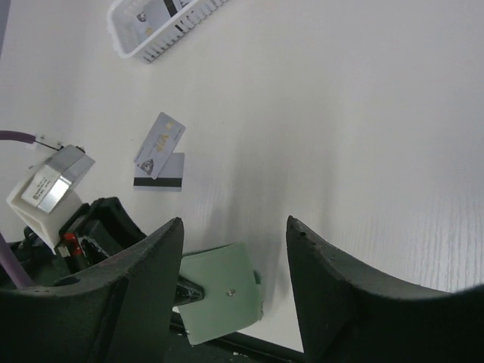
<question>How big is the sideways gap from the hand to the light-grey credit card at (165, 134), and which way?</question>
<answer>The left/right gap between the gripper fingers and the light-grey credit card at (165, 134) measures 10.4 centimetres left.</answer>
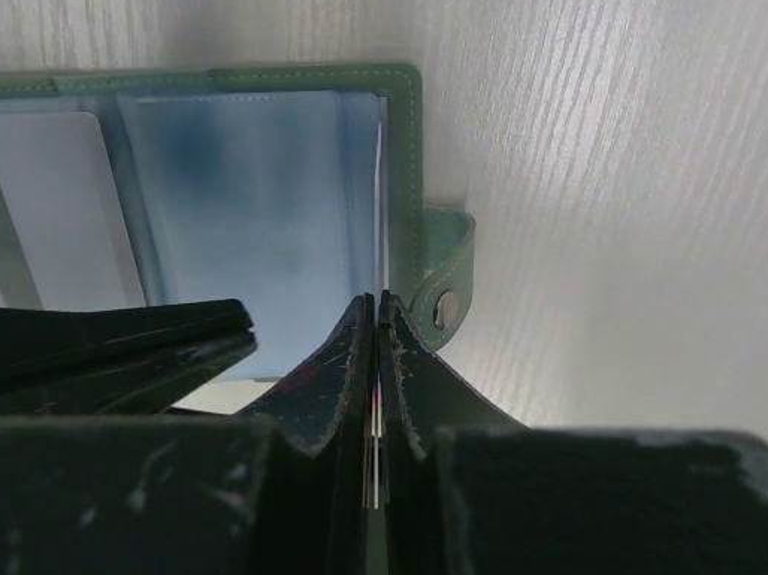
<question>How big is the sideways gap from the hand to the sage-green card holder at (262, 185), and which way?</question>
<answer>The left/right gap between the gripper fingers and the sage-green card holder at (262, 185) measures 3.3 centimetres left.</answer>
